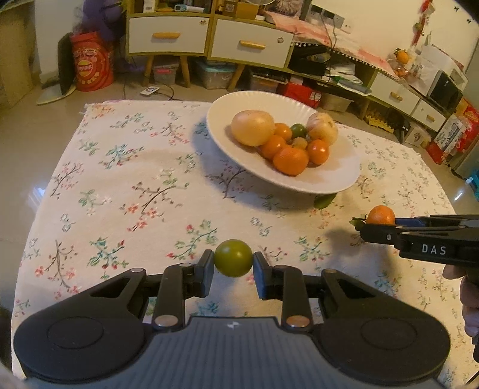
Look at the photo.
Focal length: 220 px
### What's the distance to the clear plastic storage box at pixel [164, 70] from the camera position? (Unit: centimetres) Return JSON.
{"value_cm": 92.7}

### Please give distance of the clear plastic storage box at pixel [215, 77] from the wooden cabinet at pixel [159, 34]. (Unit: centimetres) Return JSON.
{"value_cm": 36.4}

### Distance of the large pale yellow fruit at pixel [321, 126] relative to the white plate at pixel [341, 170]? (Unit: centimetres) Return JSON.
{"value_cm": 6.5}

